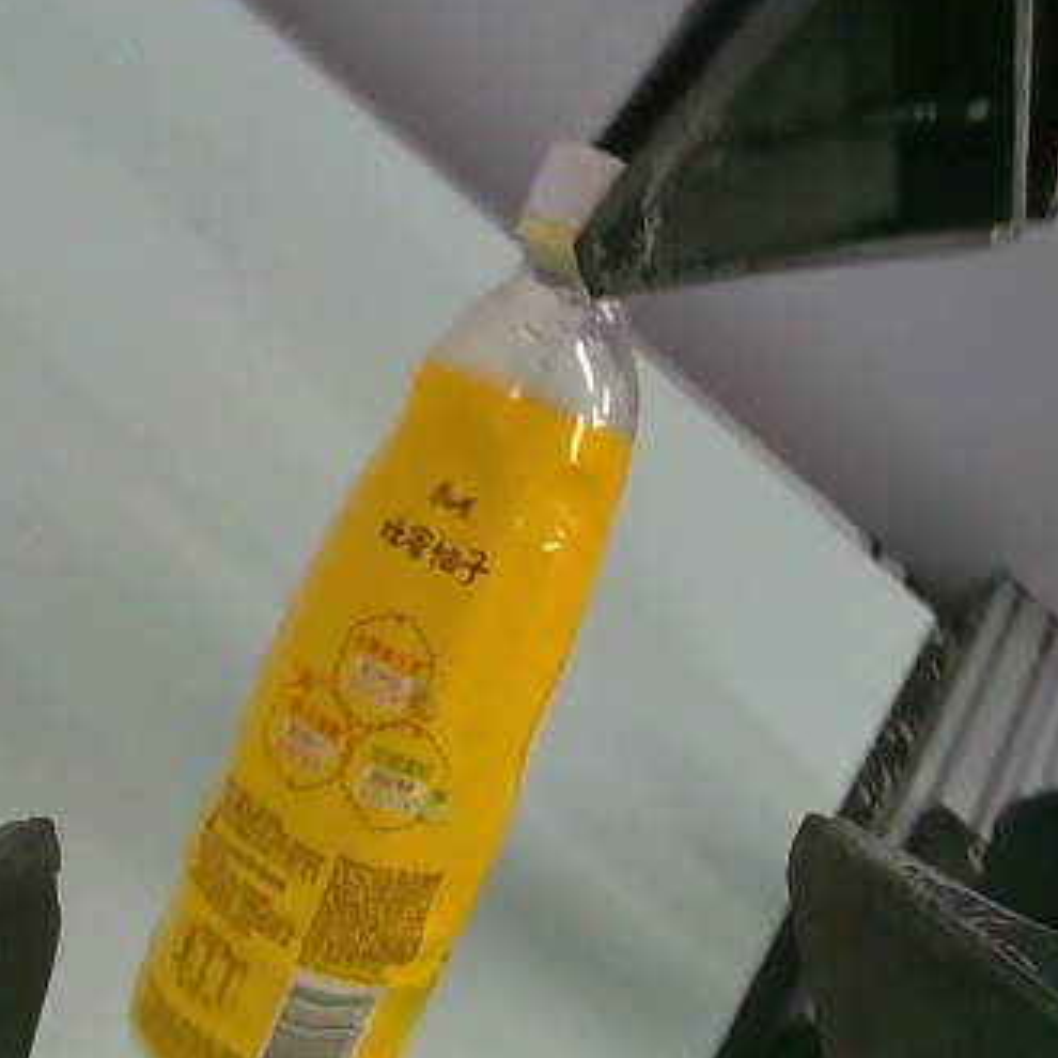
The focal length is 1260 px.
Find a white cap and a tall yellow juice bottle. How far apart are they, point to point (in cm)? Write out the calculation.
White cap: at (578, 174), depth ≈ 24.4 cm
Tall yellow juice bottle: at (351, 825), depth ≈ 26.4 cm
Difference in the image plane ≈ 13.7 cm
Depth difference = 26.4 − 24.4 = 2.0 cm
Distance = √(difference in the image plane² + depth difference²) = √(13.7² + 2.0²) = 13.8 cm
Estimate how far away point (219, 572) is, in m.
0.583
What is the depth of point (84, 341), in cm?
61.1
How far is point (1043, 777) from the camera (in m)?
0.753
